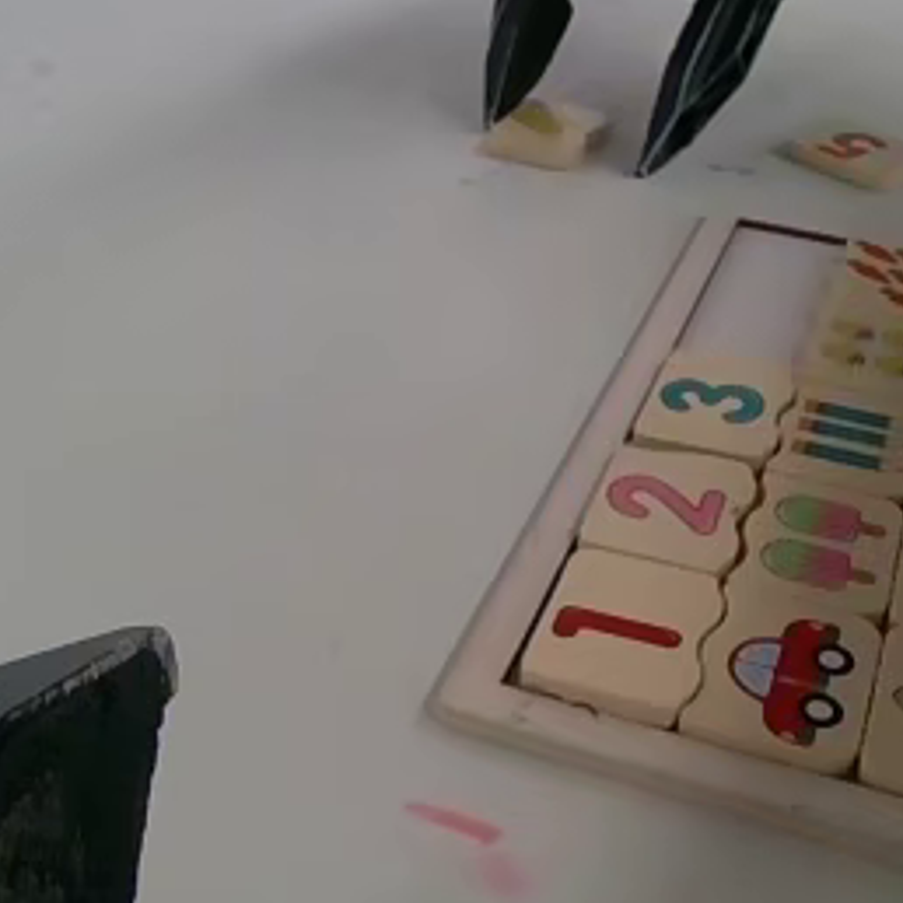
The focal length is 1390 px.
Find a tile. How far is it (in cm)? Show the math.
Pixel: (617, 638)
Endpoints: (545, 611), (699, 657)
Apparent size = sqrt((699 - 545)^2 + (657 - 611)^2) = 161 px
True size ≈ 2.7 cm
Distance = focal length * true size / apparent size = 1390 * 2.7 / 161 = 23.3 cm
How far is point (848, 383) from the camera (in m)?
0.299
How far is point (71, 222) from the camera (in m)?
0.347
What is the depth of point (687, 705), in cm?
22.1
